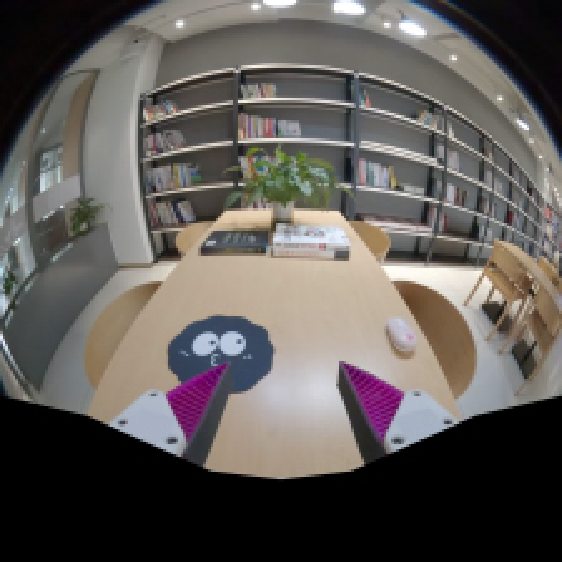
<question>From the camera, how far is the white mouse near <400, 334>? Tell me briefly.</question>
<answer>About 39.0 cm from the camera.</answer>
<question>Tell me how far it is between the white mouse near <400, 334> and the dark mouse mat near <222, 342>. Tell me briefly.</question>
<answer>It comes to 36.3 cm.</answer>
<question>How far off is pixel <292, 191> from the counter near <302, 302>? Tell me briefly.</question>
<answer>The distance is about 48.0 cm.</answer>
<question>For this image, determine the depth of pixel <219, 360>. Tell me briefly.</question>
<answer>The camera is 38.4 cm from pixel <219, 360>.</answer>
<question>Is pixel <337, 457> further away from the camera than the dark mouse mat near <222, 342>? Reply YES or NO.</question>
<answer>NO</answer>
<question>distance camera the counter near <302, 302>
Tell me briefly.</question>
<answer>53.9 cm.</answer>
